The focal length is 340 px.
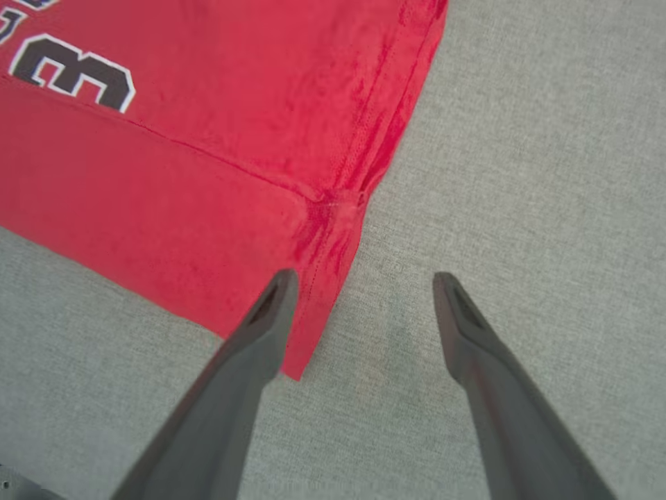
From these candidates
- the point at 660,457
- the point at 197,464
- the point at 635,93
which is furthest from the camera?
the point at 635,93

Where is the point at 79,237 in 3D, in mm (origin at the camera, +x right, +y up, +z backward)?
(-140, 7, -193)

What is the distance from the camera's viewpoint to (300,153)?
0.188m

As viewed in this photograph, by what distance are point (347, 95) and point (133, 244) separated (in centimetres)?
14.3

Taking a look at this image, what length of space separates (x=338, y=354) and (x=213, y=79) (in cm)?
16.7

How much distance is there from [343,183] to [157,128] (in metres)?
0.109

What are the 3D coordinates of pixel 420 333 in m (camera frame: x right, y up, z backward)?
(0.046, -0.044, -0.178)

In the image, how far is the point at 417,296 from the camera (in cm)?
17.9

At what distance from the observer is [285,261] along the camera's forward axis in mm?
182

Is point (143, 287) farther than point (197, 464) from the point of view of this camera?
Yes

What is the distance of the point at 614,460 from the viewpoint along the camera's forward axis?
0.550 ft

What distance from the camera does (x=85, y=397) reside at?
0.638 feet

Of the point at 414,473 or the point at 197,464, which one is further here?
the point at 414,473

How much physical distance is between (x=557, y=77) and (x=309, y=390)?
22.8 cm

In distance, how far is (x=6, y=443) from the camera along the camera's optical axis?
0.205 m

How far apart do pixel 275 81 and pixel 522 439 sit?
0.645ft

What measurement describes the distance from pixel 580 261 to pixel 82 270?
274 millimetres

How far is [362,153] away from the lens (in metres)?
0.185

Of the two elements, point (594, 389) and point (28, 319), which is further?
point (28, 319)

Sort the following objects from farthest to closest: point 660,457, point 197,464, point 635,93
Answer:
point 635,93 → point 660,457 → point 197,464

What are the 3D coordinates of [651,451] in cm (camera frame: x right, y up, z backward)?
(16.9, -10.8, -16.7)

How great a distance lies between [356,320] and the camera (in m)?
0.181

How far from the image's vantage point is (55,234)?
0.640ft
